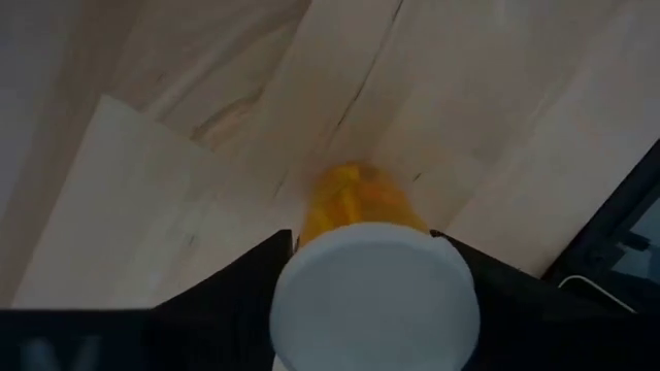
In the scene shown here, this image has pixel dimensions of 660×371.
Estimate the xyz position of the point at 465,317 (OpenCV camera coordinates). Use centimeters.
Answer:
(2.8, 2.8, 7.1)

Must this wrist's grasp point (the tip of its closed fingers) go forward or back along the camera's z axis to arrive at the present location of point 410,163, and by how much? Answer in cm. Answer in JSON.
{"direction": "forward", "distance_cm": 2.5}

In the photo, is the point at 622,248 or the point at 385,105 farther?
the point at 622,248

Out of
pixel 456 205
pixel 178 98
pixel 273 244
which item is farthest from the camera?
pixel 456 205

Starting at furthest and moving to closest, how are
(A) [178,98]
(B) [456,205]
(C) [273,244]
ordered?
(B) [456,205] > (A) [178,98] > (C) [273,244]

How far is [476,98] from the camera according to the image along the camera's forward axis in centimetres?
12.9

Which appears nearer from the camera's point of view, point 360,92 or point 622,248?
point 360,92

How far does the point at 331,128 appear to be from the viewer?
0.127 meters

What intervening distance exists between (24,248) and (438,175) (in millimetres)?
166

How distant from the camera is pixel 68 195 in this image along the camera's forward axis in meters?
0.124

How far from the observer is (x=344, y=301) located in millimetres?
70

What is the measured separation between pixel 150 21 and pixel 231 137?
0.046 metres

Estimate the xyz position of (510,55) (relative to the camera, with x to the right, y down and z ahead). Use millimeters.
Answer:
(67, -50, 125)

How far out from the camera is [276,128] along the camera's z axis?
12.5 centimetres

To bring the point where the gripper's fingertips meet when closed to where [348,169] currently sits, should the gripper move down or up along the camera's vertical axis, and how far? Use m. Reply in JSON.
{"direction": "up", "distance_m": 0.026}

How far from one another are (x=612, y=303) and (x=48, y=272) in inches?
8.74

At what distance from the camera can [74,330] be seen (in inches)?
1.30

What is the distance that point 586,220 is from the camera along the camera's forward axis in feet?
0.496

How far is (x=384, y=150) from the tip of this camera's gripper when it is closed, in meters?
0.042

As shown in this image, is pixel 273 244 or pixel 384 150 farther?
pixel 384 150

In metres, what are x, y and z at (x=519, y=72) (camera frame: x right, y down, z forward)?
(0.072, -0.045, 0.127)

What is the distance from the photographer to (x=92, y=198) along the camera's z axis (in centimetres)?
12.5

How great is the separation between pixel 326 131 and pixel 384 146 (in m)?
0.024

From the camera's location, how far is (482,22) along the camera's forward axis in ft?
0.395

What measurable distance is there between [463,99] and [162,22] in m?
0.111

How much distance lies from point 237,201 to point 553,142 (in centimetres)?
13.2

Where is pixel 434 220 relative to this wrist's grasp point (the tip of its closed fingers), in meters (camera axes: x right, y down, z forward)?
(0.034, -0.006, 0.034)
